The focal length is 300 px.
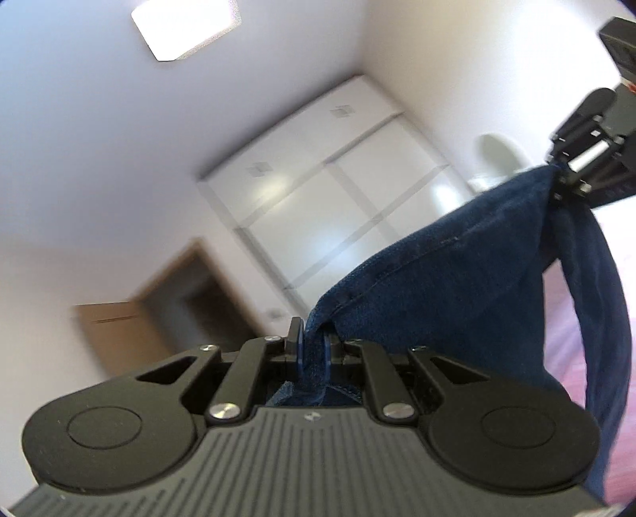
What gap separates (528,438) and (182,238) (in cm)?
242.0

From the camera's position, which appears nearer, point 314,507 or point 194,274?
point 314,507

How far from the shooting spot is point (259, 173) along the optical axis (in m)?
2.315

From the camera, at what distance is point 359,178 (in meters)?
2.334

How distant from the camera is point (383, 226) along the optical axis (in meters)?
2.278

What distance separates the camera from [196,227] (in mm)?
2208

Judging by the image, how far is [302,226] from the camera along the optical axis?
226.6 cm

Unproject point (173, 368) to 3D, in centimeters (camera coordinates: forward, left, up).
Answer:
(8.0, 4.4, -3.4)

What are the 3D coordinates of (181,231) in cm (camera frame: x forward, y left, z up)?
(219.3, 107.2, 23.1)

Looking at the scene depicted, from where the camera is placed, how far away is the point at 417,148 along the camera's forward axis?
93.41 inches

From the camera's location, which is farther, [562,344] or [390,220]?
[390,220]

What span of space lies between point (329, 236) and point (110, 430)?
2.228 metres

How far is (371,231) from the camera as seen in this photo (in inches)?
89.42

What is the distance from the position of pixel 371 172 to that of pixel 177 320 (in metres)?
1.994

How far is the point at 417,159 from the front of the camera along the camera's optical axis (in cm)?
236.0

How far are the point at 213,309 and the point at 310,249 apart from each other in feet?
2.922

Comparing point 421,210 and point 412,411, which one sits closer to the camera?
point 412,411
